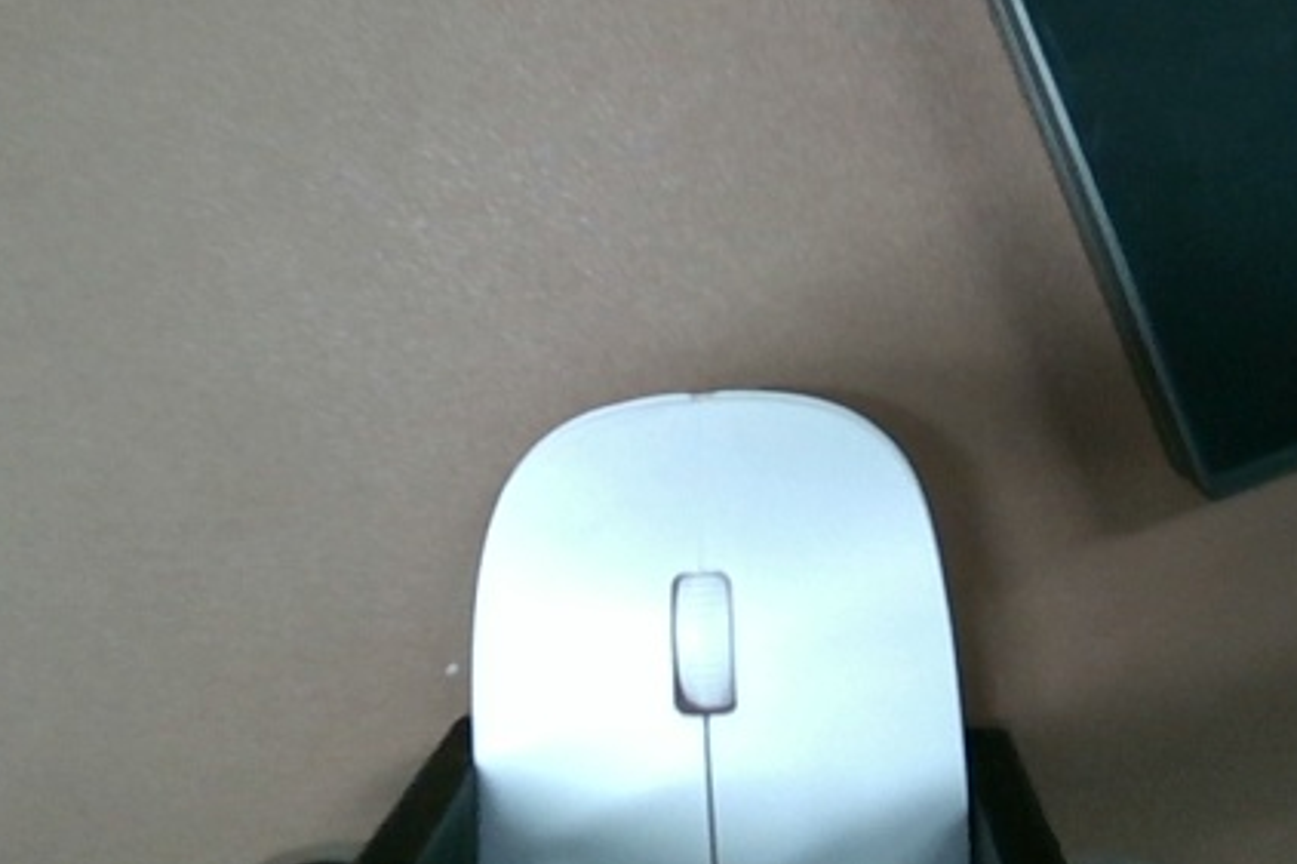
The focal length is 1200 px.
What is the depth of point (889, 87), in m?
0.153
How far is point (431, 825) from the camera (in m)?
0.130
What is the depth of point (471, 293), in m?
0.157
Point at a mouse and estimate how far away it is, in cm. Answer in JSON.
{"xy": [717, 674], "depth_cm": 14.0}
